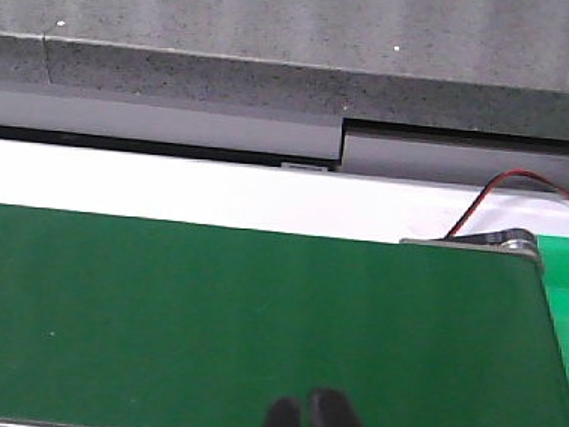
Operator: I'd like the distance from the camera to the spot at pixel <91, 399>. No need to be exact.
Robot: 31cm.
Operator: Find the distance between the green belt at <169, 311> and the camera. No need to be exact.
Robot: 36cm.
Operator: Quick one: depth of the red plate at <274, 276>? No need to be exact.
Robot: I can't find the red plate in this picture.
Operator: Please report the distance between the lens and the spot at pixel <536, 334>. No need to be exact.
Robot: 36cm.
